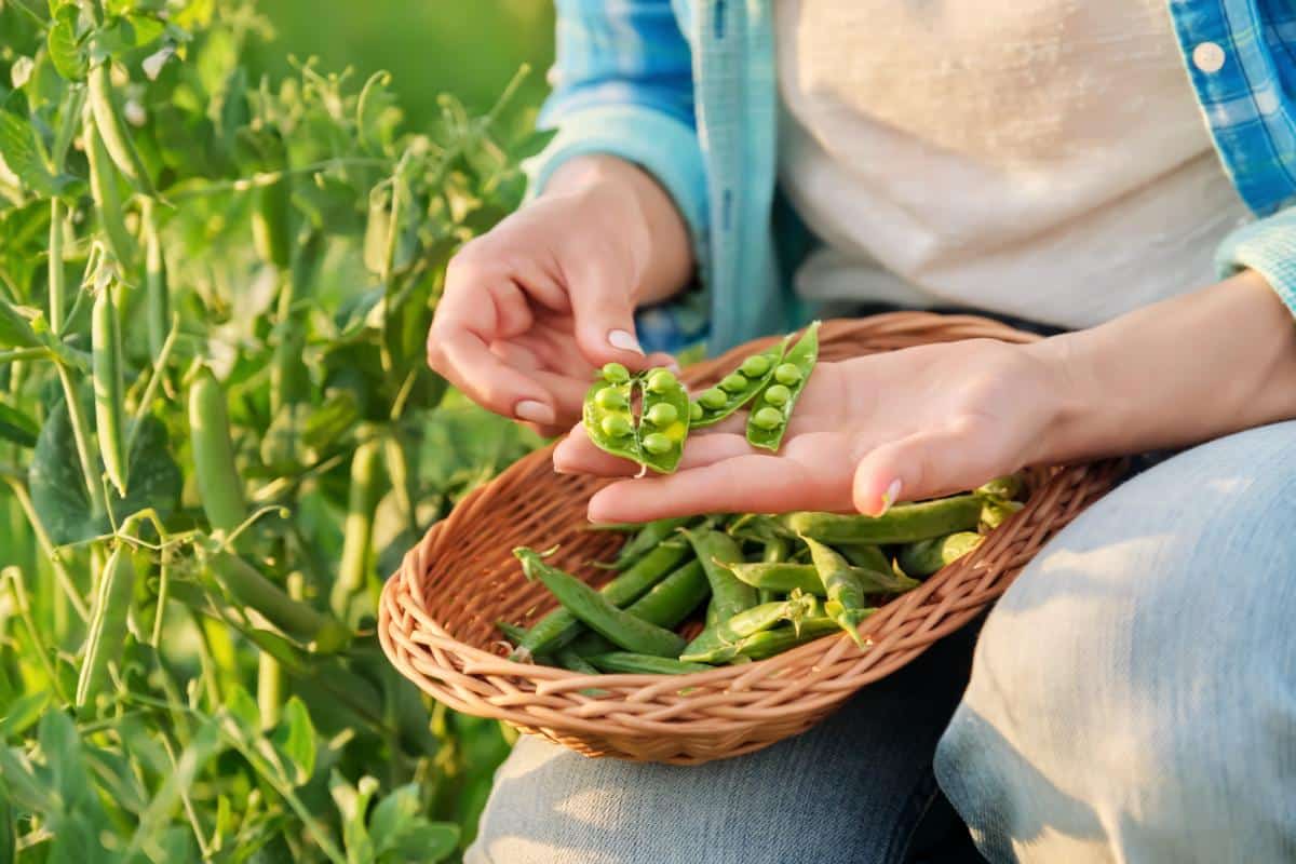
| the open pea pod at (783, 391) depth from viewpoint | 32.1 in. |
| distance from the pea pod at (109, 387) to the open pea pod at (783, 391) | 9.7 in. |
| distance from camera to the pea pod at (109, 387) | 32.0 in. |
| the wicker basket depth from viewpoint | 29.0 in. |
| Euclidean the point at (498, 678)–the wicker basket at (700, 701) | 2.8 in. |
| proximity winner the point at (744, 184) vs the point at (498, 678) | The point at (498, 678). |
